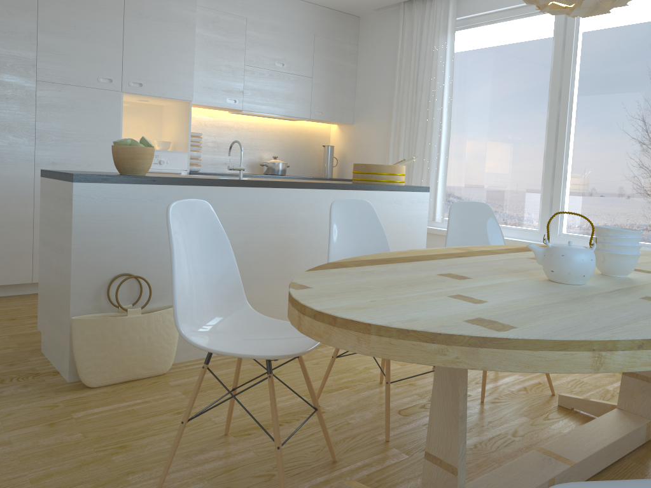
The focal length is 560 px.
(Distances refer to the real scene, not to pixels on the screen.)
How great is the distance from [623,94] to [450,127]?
1.48m

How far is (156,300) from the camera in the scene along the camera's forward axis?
281cm

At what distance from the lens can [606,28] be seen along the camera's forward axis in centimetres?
406

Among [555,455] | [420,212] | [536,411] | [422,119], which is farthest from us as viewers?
[422,119]

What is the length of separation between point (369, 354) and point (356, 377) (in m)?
1.79

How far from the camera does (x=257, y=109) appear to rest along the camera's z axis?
5304 millimetres

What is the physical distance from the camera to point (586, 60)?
4189 millimetres

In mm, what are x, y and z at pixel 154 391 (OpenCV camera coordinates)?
(-759, 656, 2552)

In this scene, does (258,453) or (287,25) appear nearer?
(258,453)

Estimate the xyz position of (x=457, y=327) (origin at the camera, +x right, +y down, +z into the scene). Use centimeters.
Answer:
(26, 16, 112)

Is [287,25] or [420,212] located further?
[287,25]

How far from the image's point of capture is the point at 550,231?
451 cm

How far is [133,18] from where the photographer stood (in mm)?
4270

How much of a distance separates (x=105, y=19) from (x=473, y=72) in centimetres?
310

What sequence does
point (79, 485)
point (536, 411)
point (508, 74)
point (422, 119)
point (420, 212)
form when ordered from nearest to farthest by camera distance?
point (79, 485) < point (536, 411) < point (420, 212) < point (508, 74) < point (422, 119)

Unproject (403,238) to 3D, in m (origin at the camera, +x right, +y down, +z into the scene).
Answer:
(0.53, -0.04, 3.88)

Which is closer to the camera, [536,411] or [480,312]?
[480,312]

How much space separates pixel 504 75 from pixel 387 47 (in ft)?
4.62

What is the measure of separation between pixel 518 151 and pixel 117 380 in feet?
11.7

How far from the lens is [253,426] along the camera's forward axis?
7.44 ft

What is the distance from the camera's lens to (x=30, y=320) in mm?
3520

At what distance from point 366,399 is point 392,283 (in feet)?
4.01

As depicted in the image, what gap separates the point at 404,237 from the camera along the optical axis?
12.8 feet
